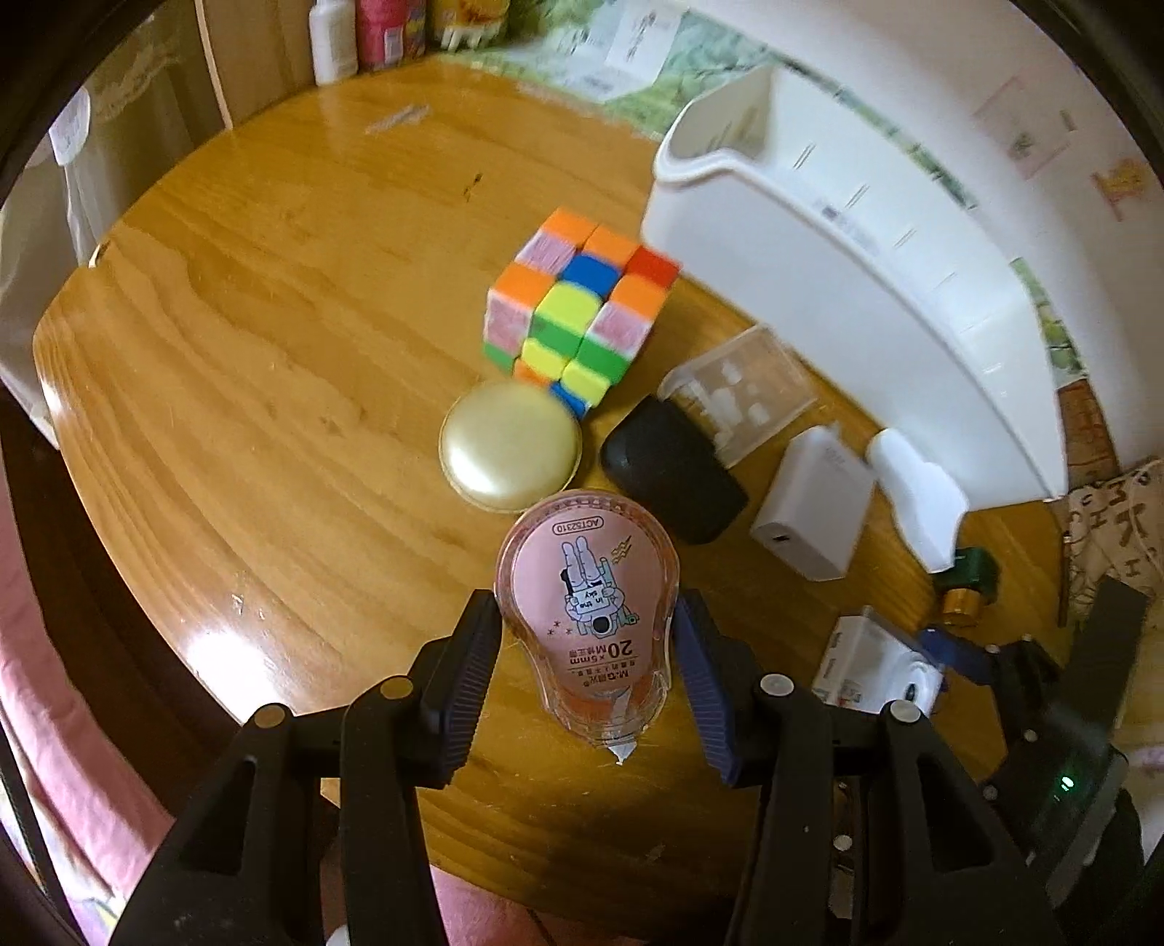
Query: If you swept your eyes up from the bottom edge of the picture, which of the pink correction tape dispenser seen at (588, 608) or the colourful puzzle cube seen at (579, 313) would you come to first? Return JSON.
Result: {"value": "the pink correction tape dispenser"}
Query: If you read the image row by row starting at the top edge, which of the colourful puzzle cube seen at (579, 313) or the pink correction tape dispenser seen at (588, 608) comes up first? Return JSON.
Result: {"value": "the colourful puzzle cube"}
